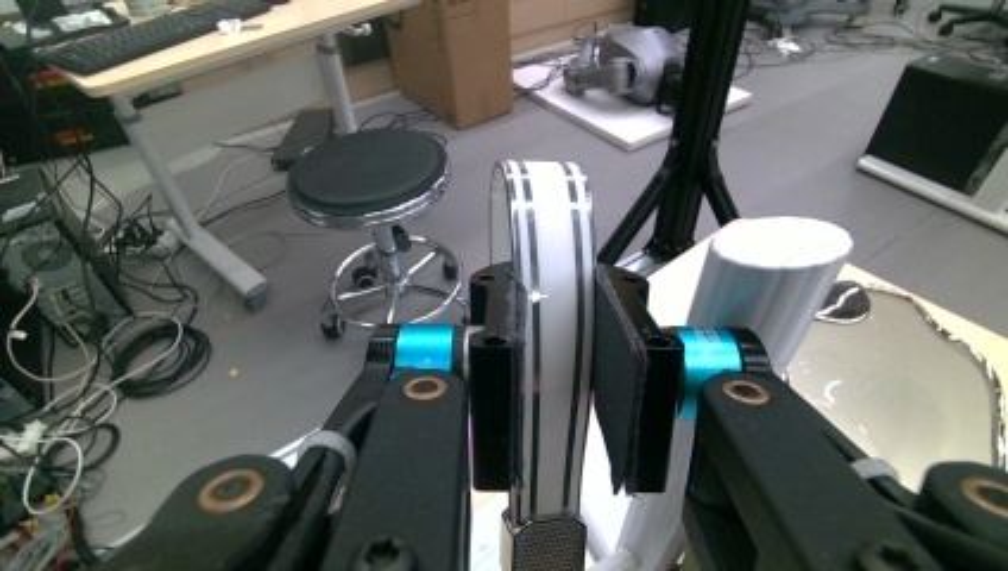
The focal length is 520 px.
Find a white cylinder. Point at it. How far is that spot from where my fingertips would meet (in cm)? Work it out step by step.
Where the fingertips would meet: at (548, 320), depth ≈ 11.4 cm
White cylinder: at (776, 260), depth ≈ 8.7 cm
Forward = object depth - fingertip depth = 8.7 - 11.4 = -2.7 cm
Right of the fingertips ≈ 3.6 cm
Down from the fingertips ≈ -1.2 cm
Total distance = √(forward² + right² + down²) = √((-2.7)² + 3.6² + (-1.2)²) = 4.7 cm
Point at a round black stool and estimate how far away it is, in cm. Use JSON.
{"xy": [369, 179], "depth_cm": 98.0}
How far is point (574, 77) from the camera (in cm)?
218.2
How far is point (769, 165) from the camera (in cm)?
185.5
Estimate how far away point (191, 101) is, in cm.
150.0
